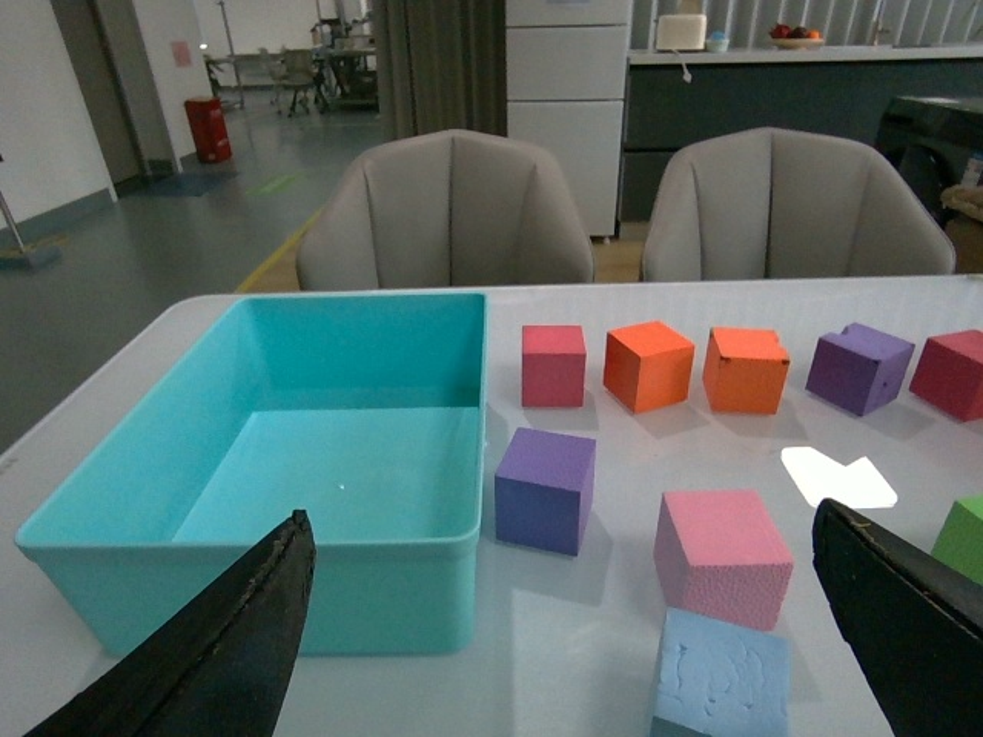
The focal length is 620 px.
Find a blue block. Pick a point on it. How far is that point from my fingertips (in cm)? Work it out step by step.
Where the fingertips would meet: at (544, 506), depth ~ 10.2 cm
Blue block: at (722, 671), depth ~ 27.8 cm
Forward = object depth - fingertip depth = 27.8 - 10.2 = 17.6 cm
Right of the fingertips ~ 9.7 cm
Down from the fingertips ~ 11.3 cm
Total distance = sqrt(forward**2 + right**2 + down**2) = sqrt(17.6**2 + 9.7**2 + 11.3**2) = 23.1 cm
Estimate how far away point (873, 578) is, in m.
0.085
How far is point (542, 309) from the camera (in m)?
0.796
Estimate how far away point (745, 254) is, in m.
1.052
